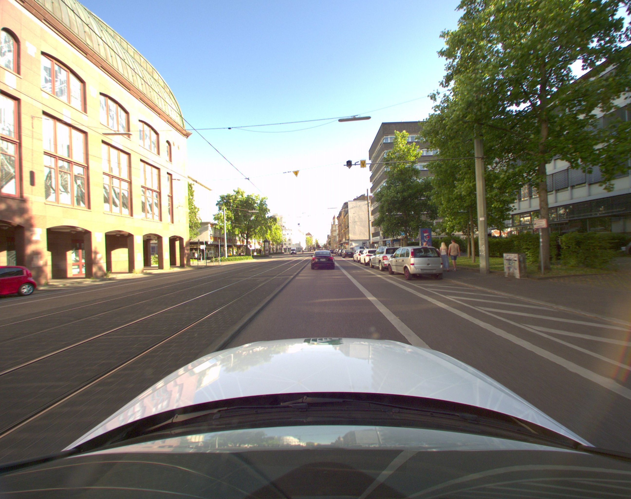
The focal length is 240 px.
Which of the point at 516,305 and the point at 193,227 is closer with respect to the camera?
the point at 516,305

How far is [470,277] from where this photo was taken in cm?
1085

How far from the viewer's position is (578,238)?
11087 millimetres

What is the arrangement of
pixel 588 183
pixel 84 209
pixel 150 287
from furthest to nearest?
pixel 588 183, pixel 84 209, pixel 150 287

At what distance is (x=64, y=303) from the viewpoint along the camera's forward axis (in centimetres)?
906

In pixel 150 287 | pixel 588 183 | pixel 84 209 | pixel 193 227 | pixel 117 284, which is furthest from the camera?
pixel 193 227

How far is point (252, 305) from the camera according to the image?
664cm

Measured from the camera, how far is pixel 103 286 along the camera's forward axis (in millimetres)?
14805

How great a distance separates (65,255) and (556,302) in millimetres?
27979

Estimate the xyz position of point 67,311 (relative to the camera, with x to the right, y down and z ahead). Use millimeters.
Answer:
(-7605, 1897, 7104)

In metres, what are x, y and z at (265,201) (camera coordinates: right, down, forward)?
(-14.06, -11.93, 61.13)

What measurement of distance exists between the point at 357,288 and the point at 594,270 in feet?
32.0

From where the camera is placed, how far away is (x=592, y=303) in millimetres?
5820

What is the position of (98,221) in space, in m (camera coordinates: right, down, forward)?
(-16.29, -1.91, 17.40)

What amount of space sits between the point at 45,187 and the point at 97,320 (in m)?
14.8

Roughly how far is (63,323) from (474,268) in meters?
16.7

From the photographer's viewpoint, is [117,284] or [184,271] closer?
[117,284]

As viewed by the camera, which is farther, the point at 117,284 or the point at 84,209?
the point at 84,209

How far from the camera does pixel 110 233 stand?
20.6m

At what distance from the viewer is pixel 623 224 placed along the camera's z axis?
18.5m

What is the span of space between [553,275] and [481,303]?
18.8ft

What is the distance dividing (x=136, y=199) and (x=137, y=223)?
2.16 m

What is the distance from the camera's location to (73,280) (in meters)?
17.3
